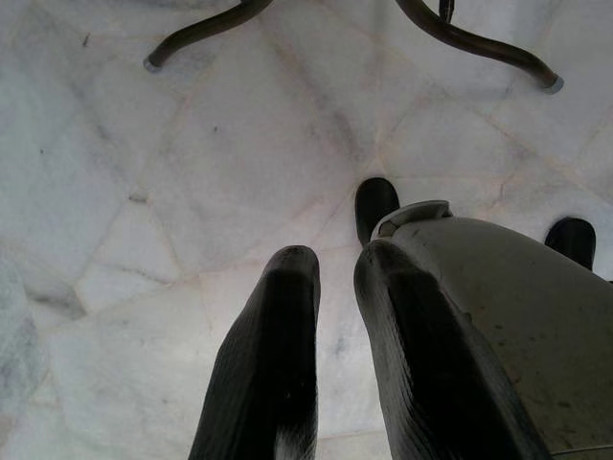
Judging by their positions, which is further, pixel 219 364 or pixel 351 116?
pixel 351 116

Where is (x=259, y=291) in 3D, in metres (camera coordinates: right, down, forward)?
(-0.010, 0.013, 0.079)

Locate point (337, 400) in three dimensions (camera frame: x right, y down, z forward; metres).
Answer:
(0.048, 0.300, 0.673)

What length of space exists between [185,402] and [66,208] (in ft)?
1.331

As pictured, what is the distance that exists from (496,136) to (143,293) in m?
0.652

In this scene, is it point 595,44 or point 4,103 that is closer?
point 595,44

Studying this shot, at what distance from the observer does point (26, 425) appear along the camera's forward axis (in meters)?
0.727

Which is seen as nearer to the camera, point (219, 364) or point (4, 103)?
point (219, 364)

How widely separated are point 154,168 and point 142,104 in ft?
0.353

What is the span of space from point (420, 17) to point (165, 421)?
75.9cm

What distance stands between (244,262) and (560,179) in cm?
53.3

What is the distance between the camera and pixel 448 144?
0.623m

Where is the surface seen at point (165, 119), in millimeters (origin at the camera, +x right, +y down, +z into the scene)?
(-244, -183, 652)

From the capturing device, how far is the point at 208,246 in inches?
26.24

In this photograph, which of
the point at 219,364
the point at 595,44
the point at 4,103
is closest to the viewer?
the point at 219,364

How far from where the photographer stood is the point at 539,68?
21.78 inches

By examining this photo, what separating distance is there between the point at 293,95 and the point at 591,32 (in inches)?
18.44

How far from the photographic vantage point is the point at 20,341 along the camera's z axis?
0.713 meters

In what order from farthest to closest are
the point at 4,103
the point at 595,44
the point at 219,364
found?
1. the point at 4,103
2. the point at 595,44
3. the point at 219,364

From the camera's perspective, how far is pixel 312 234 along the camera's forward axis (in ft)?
2.138

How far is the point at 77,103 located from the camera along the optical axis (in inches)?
26.13

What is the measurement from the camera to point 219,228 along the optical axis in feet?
2.173

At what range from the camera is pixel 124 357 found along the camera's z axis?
69.8 cm
